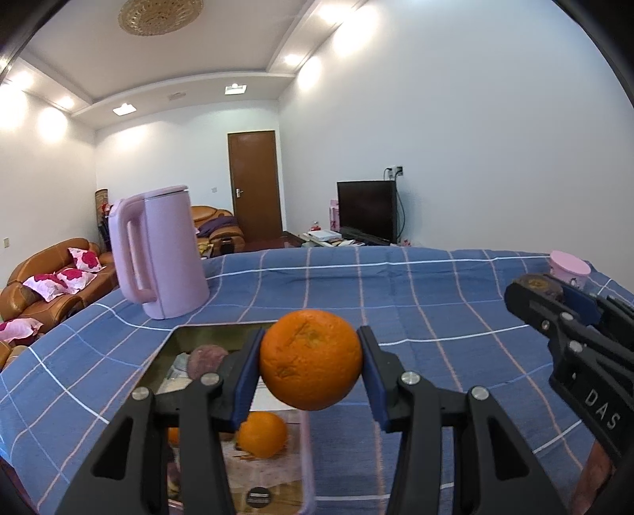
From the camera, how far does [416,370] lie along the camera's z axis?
218 millimetres

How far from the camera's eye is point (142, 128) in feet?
9.560

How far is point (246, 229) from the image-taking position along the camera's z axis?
4178mm

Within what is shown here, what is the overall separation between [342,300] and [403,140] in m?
1.544

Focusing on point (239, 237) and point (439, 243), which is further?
point (239, 237)

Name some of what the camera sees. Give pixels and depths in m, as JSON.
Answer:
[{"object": "purplish round fruit", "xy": [206, 356], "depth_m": 0.198}, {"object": "pink electric kettle", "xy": [158, 253], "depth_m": 0.324}, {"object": "pink-sided metal tin", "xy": [305, 456], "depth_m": 0.107}]

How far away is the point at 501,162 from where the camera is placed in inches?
32.12

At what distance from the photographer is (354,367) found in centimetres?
9.1

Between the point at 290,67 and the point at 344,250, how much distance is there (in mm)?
3575

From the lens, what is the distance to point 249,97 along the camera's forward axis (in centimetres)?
340.7

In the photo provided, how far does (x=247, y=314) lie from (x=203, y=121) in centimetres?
437.4

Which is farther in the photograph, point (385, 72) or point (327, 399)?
point (385, 72)

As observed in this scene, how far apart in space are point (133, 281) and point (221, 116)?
4.372 metres

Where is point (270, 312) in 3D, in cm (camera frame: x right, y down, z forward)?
(-5.9, 6.3, 35.8)

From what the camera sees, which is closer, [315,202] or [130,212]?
[130,212]

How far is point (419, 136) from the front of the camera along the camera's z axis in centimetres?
128.2

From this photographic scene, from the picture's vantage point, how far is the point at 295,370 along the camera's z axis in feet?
0.280

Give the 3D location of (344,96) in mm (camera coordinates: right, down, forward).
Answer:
(334, -1692, 1882)
